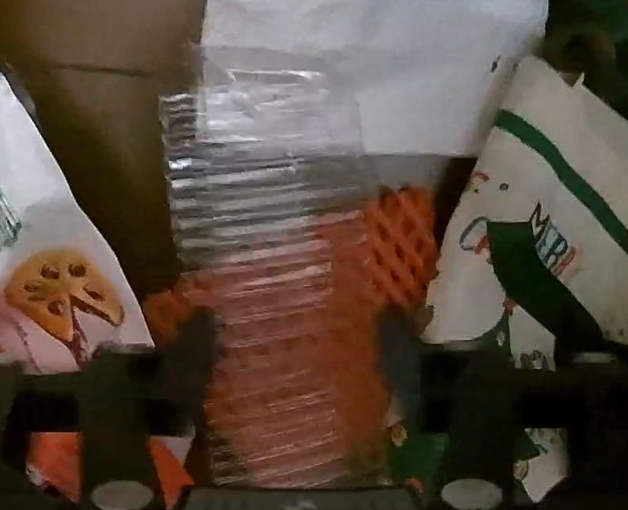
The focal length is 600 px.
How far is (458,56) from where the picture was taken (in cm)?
20.1

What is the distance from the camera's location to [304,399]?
0.673 feet

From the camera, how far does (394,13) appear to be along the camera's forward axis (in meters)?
0.19

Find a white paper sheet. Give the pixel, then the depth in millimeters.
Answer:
(367, 5), 190 millimeters

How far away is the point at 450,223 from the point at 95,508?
162mm

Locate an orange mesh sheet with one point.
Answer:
(403, 240)

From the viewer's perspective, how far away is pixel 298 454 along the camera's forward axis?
208 millimetres

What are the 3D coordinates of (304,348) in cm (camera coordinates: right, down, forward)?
(-0.3, 3.2, 20.2)

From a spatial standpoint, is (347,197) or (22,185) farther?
(347,197)

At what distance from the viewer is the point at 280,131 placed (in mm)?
195

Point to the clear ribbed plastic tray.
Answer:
(256, 222)

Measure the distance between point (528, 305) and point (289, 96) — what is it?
10.8 centimetres

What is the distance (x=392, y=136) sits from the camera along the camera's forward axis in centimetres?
20.3

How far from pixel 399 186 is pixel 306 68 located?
0.172 feet

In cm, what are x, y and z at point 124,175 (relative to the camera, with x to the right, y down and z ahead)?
(-6.3, -2.6, 19.0)

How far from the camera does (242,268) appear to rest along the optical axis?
0.20 meters

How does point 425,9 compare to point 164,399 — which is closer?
point 164,399

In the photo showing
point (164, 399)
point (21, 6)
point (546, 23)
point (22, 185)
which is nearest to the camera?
point (164, 399)

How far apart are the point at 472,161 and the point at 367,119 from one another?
43mm

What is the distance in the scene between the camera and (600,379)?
0.09 m
